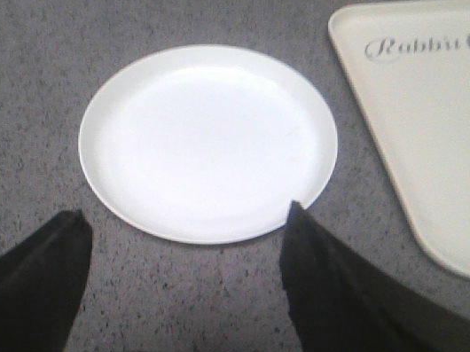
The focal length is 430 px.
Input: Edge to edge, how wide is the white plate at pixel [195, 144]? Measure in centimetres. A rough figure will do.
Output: ~18 centimeters
